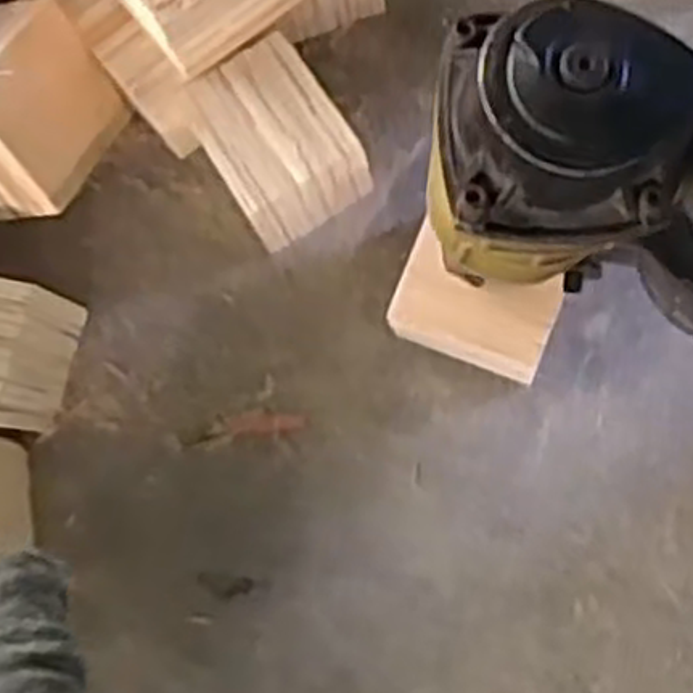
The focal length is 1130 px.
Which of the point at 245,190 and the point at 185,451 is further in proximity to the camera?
the point at 185,451

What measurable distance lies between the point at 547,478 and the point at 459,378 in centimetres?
8.4

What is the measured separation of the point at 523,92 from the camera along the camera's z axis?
0.387m

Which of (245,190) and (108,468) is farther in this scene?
(108,468)

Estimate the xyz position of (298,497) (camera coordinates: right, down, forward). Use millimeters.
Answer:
(-27, 92, 743)

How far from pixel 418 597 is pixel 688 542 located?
0.170 meters

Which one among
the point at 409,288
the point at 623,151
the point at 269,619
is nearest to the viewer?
the point at 623,151

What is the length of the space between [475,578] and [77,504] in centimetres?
25.0

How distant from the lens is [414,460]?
73.8cm

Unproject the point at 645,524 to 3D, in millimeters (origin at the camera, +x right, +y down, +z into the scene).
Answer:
(187, 111, 708)

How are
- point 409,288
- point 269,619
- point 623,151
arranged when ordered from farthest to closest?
1. point 269,619
2. point 409,288
3. point 623,151

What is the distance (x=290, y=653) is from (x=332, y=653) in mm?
25

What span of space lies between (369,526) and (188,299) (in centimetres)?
18.7

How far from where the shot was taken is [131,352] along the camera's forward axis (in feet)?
2.522

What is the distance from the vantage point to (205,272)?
0.765 metres

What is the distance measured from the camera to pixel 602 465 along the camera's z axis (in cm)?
71.8

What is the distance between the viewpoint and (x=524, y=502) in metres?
0.724

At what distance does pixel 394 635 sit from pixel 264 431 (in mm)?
149

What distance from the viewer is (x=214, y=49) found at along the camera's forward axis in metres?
0.675

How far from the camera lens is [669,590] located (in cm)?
70.1

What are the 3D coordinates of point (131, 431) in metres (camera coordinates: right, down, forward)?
(-0.132, 0.051, 0.760)

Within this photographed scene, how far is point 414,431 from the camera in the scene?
740 millimetres

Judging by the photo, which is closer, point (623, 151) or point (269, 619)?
point (623, 151)
